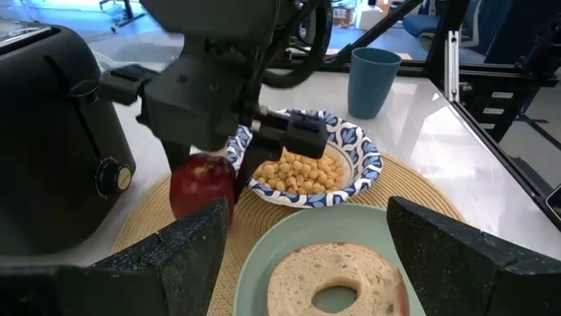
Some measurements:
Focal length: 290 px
Operator: lateral delta fingertips to the bowl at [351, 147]
Robot: right: 0.081 metres
Operator: L/R offset to the tan bagel from the tips?
Robot: right: 0.023 metres
Operator: Tool tip moves 0.16 metres along its heading. Still short of the bowl afterwards? Yes or no?
Robot: yes
